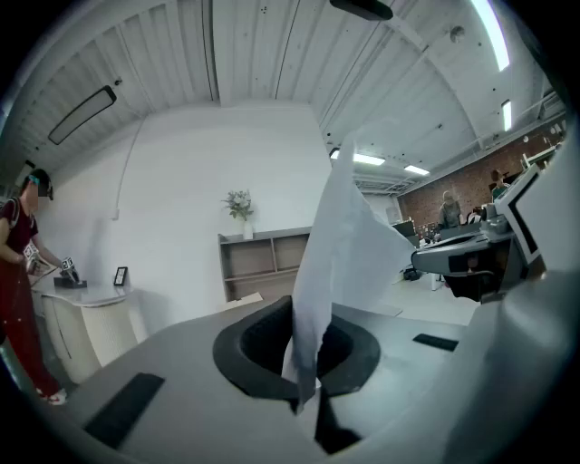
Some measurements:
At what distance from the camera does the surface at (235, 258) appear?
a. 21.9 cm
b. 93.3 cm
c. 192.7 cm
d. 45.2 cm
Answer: b
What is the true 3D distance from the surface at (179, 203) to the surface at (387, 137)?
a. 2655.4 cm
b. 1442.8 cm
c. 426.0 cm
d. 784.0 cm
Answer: c
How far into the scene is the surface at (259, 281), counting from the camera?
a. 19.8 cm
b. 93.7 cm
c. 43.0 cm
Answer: b
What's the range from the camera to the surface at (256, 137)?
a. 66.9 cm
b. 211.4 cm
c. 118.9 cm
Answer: c
